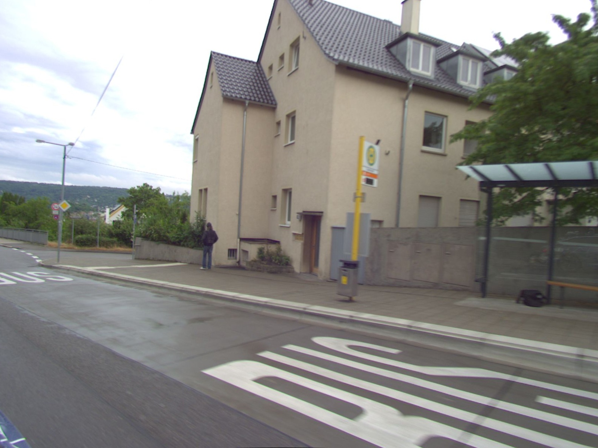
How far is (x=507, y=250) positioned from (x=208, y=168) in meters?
12.9

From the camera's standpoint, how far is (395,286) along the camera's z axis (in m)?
10.6

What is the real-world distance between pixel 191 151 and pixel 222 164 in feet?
21.0

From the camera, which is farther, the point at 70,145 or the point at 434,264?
the point at 70,145

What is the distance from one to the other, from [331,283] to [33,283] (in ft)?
29.5

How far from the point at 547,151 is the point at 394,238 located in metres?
4.16

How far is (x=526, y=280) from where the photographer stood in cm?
856

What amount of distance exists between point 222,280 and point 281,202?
5070 mm

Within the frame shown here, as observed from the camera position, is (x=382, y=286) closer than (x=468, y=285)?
No

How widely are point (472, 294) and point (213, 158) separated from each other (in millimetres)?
11833

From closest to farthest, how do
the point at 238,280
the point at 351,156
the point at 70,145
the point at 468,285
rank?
the point at 468,285
the point at 238,280
the point at 351,156
the point at 70,145

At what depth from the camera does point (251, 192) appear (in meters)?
16.2

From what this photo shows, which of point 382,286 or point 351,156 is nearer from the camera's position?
point 382,286

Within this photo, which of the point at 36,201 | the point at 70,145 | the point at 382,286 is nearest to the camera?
the point at 382,286

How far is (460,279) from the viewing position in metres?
9.48

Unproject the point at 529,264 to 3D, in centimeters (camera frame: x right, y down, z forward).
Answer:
(512, 87, 853)

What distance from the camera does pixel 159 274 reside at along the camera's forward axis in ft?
41.9

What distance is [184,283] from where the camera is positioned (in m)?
10.3

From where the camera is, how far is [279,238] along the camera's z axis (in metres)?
15.4

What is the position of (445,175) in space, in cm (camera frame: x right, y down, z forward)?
(550, -177, 1431)

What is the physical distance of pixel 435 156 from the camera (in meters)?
14.0

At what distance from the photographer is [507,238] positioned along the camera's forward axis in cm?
848

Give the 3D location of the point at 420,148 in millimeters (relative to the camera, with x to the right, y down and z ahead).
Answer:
(4373, -2649, 13677)
